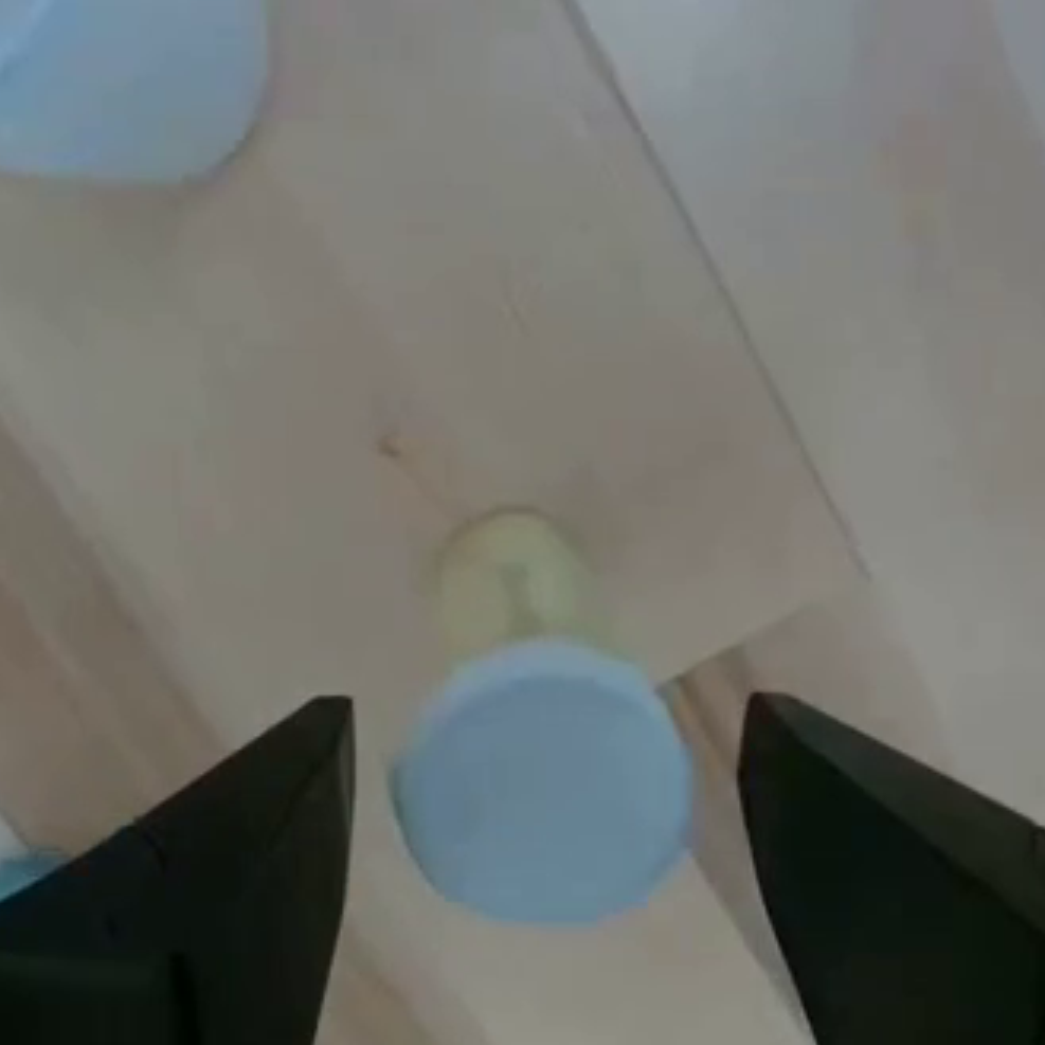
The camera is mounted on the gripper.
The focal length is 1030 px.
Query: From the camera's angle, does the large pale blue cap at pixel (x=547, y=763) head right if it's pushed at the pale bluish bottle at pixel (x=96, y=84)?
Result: No.
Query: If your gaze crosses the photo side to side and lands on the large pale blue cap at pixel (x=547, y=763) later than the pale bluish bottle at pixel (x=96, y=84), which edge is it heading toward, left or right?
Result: Right.
